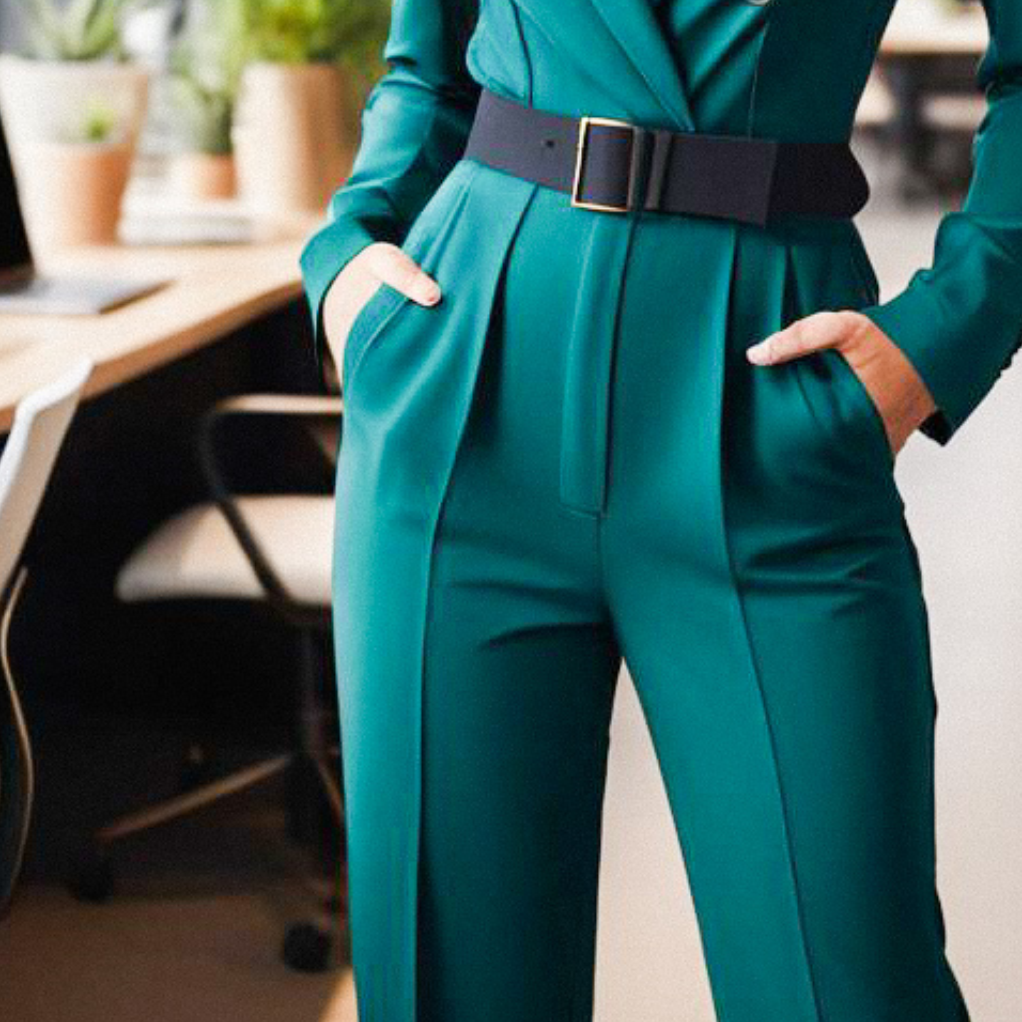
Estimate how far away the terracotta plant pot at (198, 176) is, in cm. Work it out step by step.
Edge pixels: (168, 176), (236, 176)
Physical span ≈ 12.8 cm
Apparent span = 236 − 168 = 68 px
Focal length ≈ 2910 px
Depth = focal length × physical span / apparent span = 2910 × 12.8 / 68 = 547.8 cm
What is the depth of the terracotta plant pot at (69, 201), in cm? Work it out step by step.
Edge pixels: (17, 164), (132, 164)
Physical span ≈ 19.0 cm
Apparent span = 132 − 17 = 115 px
Depth = focal length × physical span / apparent span = 2910 × 19.0 / 115 = 480.8 cm
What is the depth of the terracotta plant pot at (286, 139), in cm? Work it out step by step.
Edge pixels: (290, 63), (290, 216)
Physical span ≈ 27.3 cm
Apparent span = 216 − 63 = 153 px
Depth = focal length × physical span / apparent span = 2910 × 27.3 / 153 = 519.2 cm
